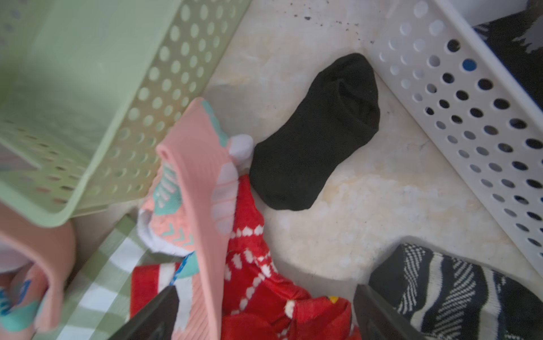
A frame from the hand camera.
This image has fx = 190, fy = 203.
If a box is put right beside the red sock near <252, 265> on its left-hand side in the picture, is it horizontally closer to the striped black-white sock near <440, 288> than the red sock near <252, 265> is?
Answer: No.
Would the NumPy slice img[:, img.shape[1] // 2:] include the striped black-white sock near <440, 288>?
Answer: Yes.
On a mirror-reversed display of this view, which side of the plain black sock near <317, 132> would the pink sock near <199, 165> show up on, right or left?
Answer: Right.
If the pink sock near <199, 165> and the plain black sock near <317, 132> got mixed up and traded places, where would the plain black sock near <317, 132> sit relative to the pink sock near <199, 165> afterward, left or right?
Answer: Left.
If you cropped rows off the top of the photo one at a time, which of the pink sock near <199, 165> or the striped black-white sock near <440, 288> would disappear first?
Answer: The pink sock.
